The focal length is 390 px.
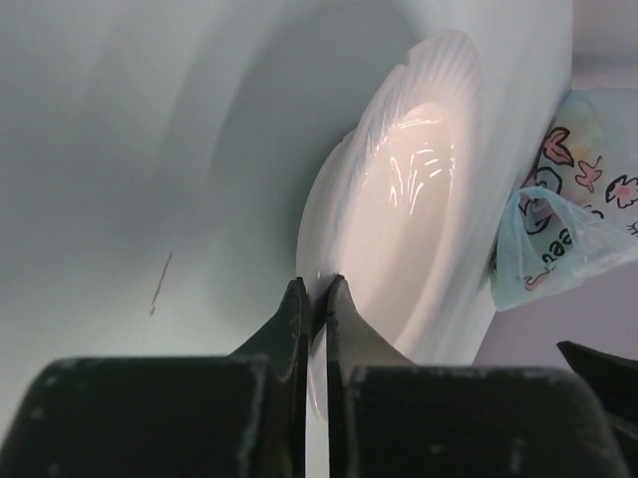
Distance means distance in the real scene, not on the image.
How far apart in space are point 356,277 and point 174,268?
11.2 cm

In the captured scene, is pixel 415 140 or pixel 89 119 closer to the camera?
pixel 89 119

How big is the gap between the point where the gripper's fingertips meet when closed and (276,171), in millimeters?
53

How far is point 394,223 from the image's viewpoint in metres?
0.240

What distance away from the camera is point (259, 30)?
0.138m

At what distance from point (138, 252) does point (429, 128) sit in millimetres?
155

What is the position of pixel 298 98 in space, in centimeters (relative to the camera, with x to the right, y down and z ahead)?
(-1.1, -5.8, 16.3)

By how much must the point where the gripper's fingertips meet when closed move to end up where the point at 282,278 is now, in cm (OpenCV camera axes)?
(-2.0, 0.4, 4.9)

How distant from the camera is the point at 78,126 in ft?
0.343

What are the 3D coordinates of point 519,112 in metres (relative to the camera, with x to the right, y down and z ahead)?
(0.220, -0.140, 0.434)

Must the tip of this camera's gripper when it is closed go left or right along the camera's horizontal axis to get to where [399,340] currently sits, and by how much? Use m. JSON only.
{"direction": "right", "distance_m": 0.051}

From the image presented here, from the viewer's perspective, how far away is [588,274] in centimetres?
54.4

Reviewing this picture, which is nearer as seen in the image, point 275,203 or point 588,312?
point 275,203

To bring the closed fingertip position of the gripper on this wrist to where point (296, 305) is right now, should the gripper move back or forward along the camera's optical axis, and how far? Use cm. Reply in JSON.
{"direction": "back", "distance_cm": 3.7}

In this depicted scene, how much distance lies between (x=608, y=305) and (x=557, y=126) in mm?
448

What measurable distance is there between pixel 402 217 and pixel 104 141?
175mm

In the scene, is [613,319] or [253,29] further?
[613,319]

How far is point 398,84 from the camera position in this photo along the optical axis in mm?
150

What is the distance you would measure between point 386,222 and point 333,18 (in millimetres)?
114

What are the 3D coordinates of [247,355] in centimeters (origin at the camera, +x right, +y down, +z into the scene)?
(-1.6, 2.4, 7.7)

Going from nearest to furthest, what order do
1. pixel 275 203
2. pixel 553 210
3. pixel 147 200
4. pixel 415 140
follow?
pixel 147 200, pixel 275 203, pixel 415 140, pixel 553 210

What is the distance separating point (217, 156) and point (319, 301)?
0.216ft

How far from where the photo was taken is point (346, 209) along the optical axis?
0.139 meters

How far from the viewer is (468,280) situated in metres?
0.524

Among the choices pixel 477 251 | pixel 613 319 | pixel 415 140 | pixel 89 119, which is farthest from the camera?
pixel 613 319

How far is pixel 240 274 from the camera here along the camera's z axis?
17.4cm

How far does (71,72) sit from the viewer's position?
0.325 feet
